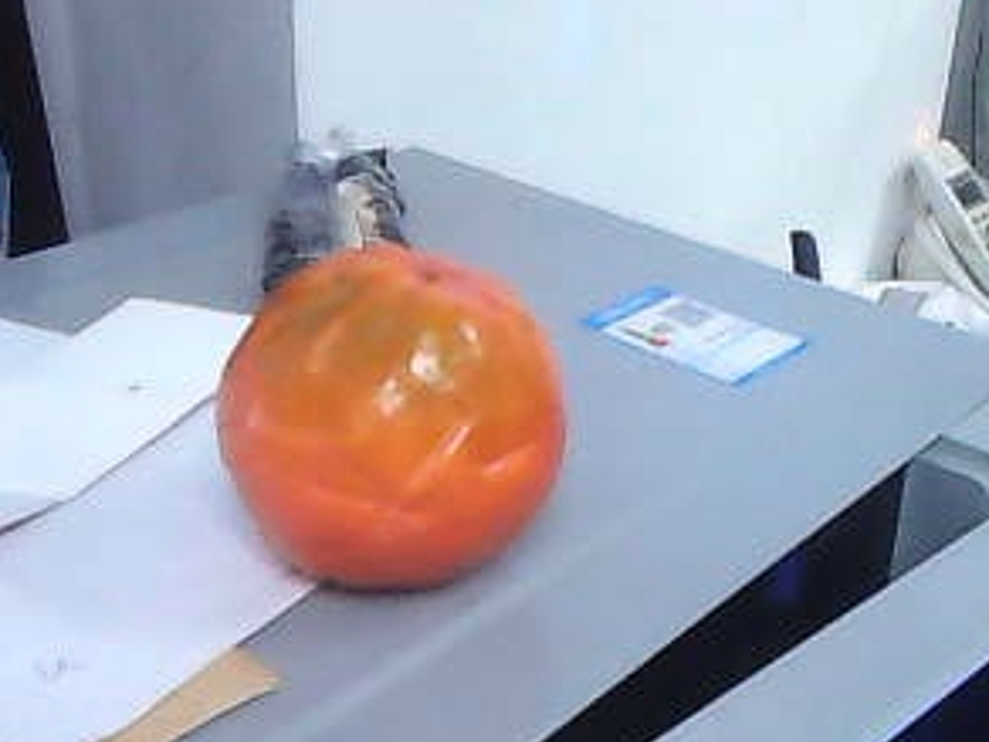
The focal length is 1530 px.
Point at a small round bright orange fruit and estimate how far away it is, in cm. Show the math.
Position in the image: (394, 391)
Edges: (240, 492), (546, 339)
Size in the image = √((546 - 240)² + (492 - 339)²) = 342 px
Real size ≈ 7.3 cm
Distance from the camera = focal length · real size / size in the image = 1530 · 7.3 / 342 = 32.7 cm
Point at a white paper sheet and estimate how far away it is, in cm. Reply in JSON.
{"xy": [25, 645], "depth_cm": 31.9}
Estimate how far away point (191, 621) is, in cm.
33.2
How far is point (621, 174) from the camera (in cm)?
89.3
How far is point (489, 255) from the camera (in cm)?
53.4
